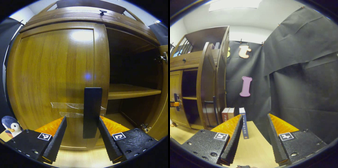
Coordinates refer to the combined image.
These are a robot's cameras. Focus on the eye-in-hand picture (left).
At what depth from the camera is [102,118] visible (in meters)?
0.12

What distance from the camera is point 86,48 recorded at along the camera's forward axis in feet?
0.44

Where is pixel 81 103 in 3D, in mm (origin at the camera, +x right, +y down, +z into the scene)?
(-4, 45, 149)

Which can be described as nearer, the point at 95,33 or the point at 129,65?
the point at 95,33

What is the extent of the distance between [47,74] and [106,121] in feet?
0.48

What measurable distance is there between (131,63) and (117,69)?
0.11m

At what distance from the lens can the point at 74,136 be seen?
16.0 cm

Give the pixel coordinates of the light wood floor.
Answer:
(79, 158)

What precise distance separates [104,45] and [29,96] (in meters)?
0.21

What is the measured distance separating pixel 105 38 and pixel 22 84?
8.54 inches

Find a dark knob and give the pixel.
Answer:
[102, 11]

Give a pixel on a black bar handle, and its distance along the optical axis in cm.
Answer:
(92, 112), 12.0 cm

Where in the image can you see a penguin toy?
[11, 127]

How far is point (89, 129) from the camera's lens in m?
0.12

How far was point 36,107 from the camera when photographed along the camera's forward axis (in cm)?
14.1

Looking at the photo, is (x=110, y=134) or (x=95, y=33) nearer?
(x=110, y=134)

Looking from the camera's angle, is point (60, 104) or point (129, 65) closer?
point (60, 104)

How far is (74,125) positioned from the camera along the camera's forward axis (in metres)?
0.15

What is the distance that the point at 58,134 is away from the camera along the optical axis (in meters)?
0.07

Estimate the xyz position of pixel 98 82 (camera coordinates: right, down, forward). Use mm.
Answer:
(29, -4, 144)

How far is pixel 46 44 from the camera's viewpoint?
123 mm
